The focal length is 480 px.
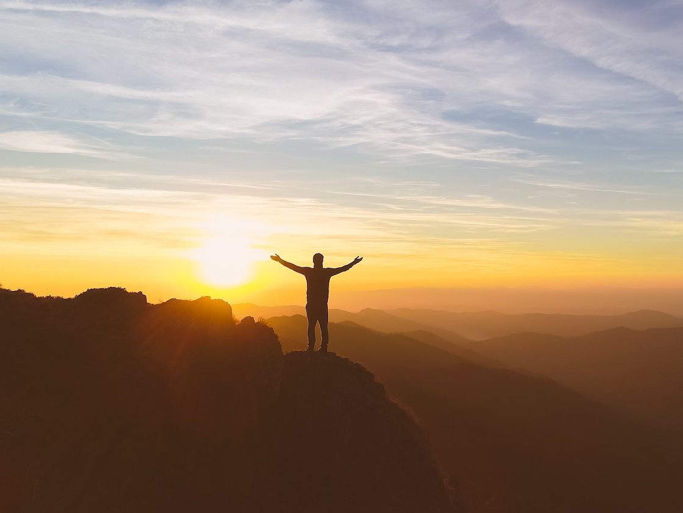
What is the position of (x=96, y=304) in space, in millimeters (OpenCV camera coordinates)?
(-8623, 1717, 17042)

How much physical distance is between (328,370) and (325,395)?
3.71ft

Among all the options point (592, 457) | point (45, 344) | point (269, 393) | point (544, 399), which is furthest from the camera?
point (544, 399)

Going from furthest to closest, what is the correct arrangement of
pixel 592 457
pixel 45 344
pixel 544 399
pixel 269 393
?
pixel 544 399 > pixel 592 457 > pixel 269 393 > pixel 45 344

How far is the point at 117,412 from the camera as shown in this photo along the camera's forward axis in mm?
13112

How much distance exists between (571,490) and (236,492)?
43.5 meters

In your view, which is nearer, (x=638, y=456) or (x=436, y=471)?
(x=436, y=471)

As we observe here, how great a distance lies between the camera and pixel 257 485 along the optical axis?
14.1 meters

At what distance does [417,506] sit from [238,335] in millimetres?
8522

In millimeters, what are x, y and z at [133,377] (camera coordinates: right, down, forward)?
(-6133, 3592, 14262)

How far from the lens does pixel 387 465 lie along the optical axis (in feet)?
54.2

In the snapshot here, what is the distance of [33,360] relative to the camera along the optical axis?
1327 centimetres

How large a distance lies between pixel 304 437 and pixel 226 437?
9.13ft

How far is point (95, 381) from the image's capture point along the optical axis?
13.5 metres

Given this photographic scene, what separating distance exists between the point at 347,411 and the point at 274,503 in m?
4.11

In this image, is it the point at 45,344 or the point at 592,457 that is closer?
the point at 45,344

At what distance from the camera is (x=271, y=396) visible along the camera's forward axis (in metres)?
16.6

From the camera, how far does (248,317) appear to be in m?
17.5

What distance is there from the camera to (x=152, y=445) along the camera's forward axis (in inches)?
512

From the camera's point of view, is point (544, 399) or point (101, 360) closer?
point (101, 360)

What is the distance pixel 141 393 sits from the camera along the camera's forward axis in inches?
550

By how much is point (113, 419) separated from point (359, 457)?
791 cm

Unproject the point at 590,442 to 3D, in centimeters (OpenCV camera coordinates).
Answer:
(3009, 2246, 5734)
